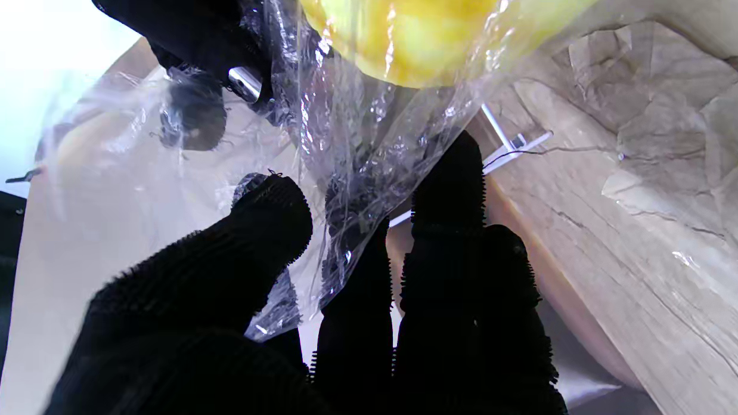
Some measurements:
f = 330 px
> Work out which of point (x=715, y=377) and point (x=706, y=300) is closer to the camera.
point (x=706, y=300)
> Now find how far point (x=715, y=377) is from point (x=675, y=343).
0.030 metres
> Is point (x=86, y=59) more distant from the camera than 0.59 metres? Write 1 for yes and 0 for no.
1
> Compute the depth of point (x=692, y=321) in camera coordinates.
0.206 metres
> In this image, which is closer: point (x=711, y=67) or point (x=675, y=343)?
point (x=711, y=67)
> How far back from the lens is point (x=667, y=325)?
0.241 metres
